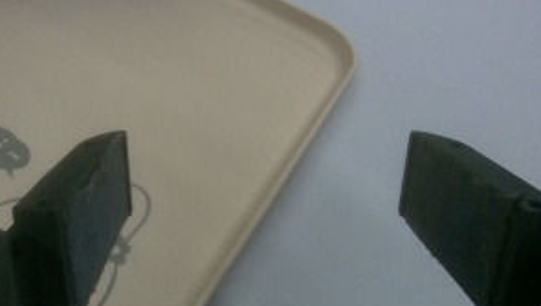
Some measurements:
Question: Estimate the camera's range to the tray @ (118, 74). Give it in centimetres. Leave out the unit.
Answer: 20.0

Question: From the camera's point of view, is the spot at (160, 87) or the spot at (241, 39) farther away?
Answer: spot at (241, 39)

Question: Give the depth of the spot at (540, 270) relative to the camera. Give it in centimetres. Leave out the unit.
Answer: 7.8

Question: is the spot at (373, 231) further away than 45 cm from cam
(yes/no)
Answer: no

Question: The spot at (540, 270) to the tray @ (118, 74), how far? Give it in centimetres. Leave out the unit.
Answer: 18.7

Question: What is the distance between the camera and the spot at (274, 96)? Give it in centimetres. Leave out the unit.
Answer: 21.9

